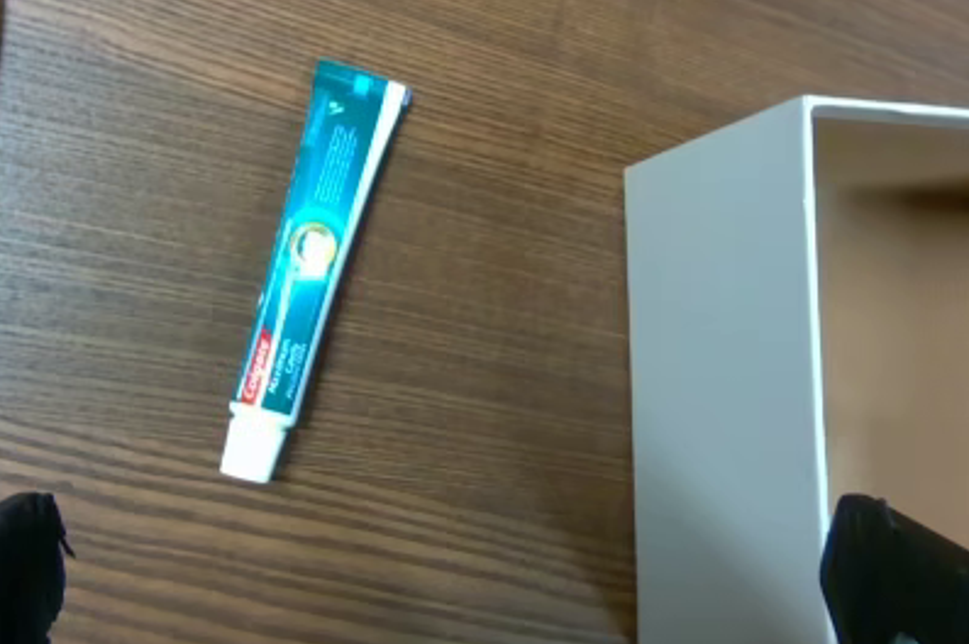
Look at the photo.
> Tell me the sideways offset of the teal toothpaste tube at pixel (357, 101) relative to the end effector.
Left 0.031m.
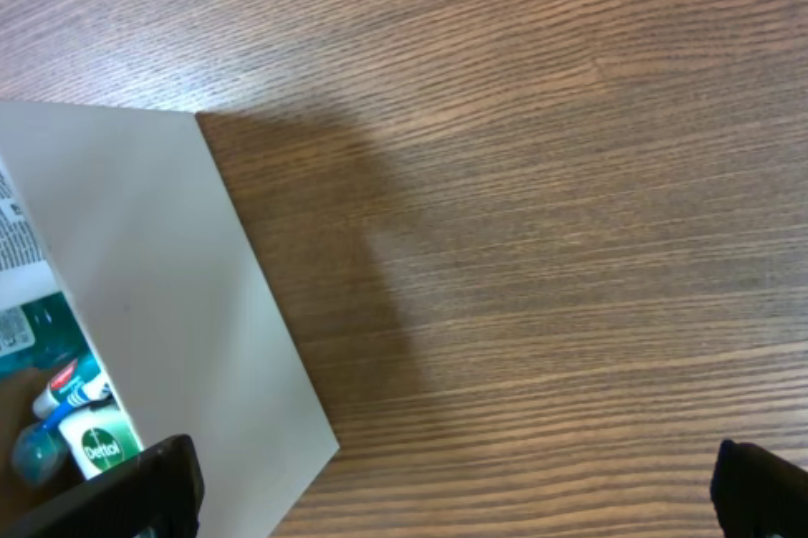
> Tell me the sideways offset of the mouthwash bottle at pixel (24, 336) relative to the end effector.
Left 0.212m.
